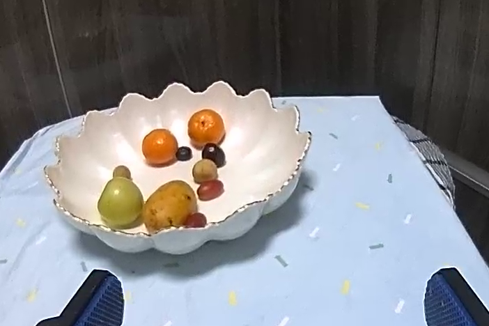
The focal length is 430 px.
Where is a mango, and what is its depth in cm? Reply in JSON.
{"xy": [168, 206], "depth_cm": 39.8}
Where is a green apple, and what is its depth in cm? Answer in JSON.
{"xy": [119, 203], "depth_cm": 40.2}
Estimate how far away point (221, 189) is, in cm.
46.1
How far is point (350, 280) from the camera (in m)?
0.360
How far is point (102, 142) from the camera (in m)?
0.505
